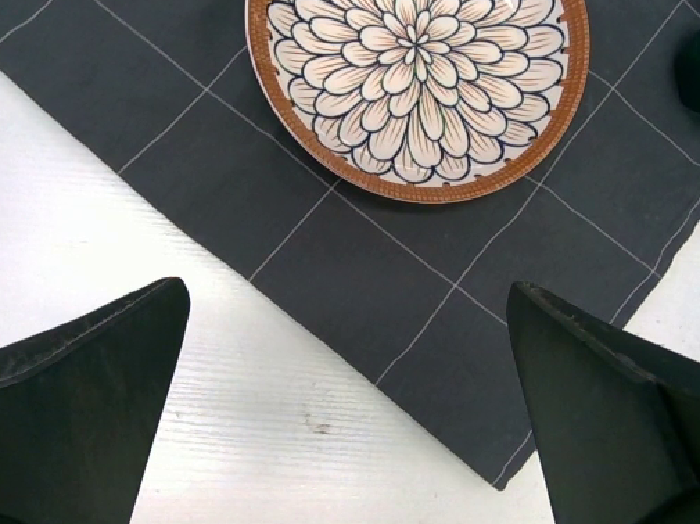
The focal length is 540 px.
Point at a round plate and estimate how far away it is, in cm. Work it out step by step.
Position in the image: (417, 22)
Endpoints: (250, 45), (588, 45)
Size in the image = 588 - 250 = 338 px
Actual size ≈ 20.2 cm
Distance = focal length · actual size / size in the image = 540 · 20.2 / 338 = 32.3 cm
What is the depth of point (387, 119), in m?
0.332
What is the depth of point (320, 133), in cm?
30.8
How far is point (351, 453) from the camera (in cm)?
32.6
